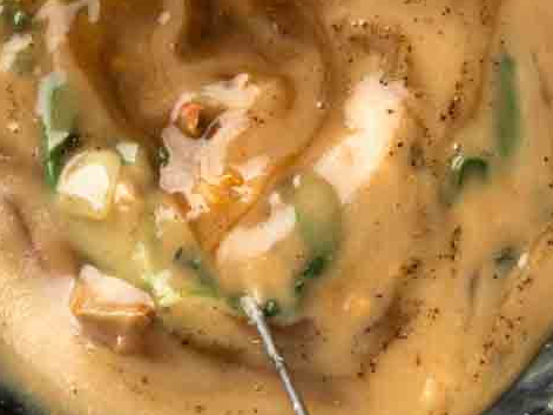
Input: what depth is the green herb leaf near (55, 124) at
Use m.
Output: 0.655 m.
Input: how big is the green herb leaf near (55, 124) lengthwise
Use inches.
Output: 1.3 in.
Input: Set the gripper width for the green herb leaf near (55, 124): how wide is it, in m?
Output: 0.010 m.
